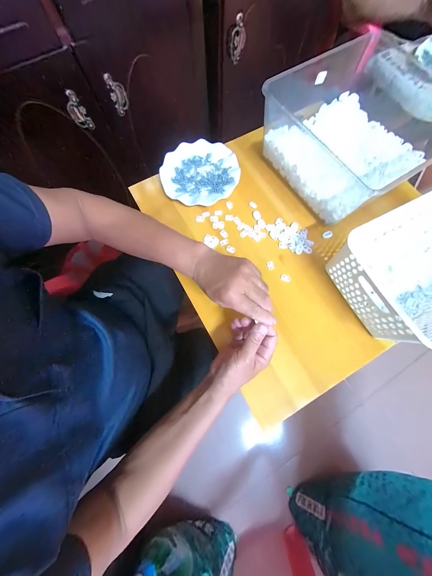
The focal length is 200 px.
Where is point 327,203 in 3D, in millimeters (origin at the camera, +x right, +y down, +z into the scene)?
(228, -173, 408)

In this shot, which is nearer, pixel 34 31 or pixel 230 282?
pixel 230 282

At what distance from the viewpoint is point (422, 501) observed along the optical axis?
0.441m

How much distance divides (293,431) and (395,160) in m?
0.979

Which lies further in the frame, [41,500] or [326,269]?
[326,269]

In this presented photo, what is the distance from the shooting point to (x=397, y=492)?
494mm

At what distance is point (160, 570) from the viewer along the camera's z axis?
50.1 centimetres

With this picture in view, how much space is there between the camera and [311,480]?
67.6cm

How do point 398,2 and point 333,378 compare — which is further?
point 398,2

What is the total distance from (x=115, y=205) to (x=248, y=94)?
79.0 centimetres

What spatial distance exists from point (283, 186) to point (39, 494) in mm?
611

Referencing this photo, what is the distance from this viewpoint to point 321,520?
60.6cm

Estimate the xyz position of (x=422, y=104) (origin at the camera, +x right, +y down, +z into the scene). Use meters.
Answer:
(0.587, -0.523, 0.565)

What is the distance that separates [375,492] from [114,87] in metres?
1.262

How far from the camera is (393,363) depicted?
0.870 metres

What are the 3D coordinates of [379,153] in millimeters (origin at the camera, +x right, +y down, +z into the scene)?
(379, -312, 459)

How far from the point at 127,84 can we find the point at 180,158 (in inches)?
10.05

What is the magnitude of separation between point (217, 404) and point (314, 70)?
2.153 ft

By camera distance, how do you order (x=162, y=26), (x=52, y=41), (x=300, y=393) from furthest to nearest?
(x=162, y=26), (x=52, y=41), (x=300, y=393)

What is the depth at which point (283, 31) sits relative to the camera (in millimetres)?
595

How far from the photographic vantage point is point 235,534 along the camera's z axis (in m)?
0.681

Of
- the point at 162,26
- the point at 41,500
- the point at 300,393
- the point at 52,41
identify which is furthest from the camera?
the point at 162,26

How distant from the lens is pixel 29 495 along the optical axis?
15.6cm
